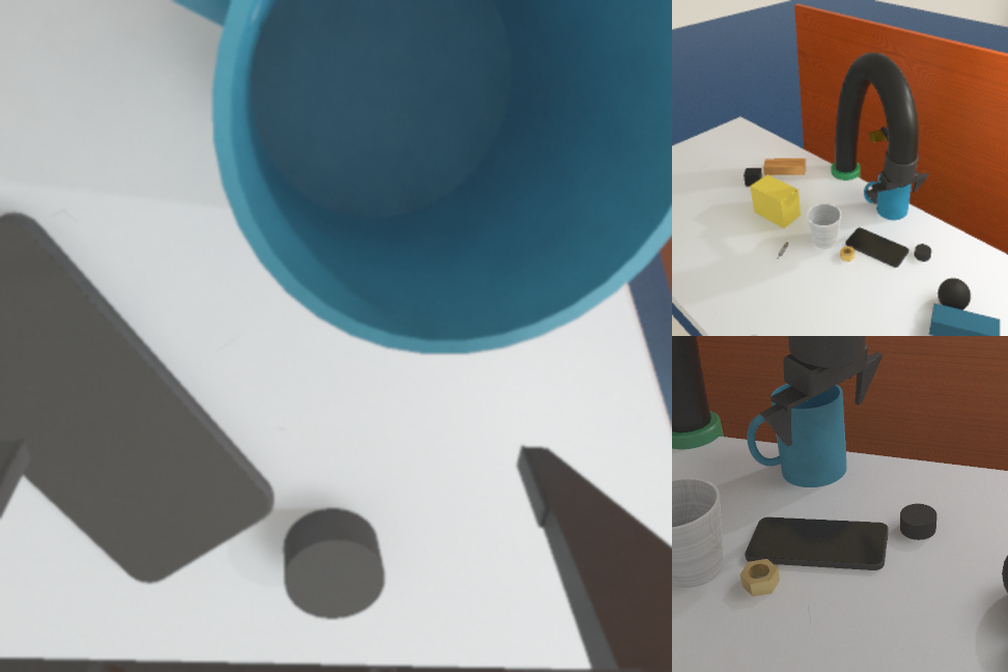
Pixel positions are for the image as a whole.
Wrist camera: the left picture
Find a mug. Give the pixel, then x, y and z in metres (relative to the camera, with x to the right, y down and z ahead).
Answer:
[463, 153], at (0.040, -0.057, 0.215)

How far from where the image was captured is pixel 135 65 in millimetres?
200

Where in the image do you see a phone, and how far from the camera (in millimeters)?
(75, 399), 232 millimeters

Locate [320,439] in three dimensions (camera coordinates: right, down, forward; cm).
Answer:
(-0.6, 3.9, 25.6)

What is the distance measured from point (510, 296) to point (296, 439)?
134 millimetres

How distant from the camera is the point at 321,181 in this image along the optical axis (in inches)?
8.45

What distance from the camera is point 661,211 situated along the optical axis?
0.12 m

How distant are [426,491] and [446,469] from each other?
13 mm

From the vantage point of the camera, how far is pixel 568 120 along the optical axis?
0.551 feet

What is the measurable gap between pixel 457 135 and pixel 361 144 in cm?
3.0

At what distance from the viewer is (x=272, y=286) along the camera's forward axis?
23.1 centimetres

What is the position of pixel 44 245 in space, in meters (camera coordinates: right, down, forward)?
(-0.094, -0.029, 0.211)

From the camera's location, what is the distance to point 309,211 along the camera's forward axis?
19.5 cm

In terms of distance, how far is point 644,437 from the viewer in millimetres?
268

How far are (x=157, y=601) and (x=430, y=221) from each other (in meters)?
0.20

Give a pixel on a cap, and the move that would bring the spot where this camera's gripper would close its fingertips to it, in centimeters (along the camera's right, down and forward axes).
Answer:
(333, 565), offset (1.2, 6.3, 11.8)

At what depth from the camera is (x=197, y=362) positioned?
0.24 meters
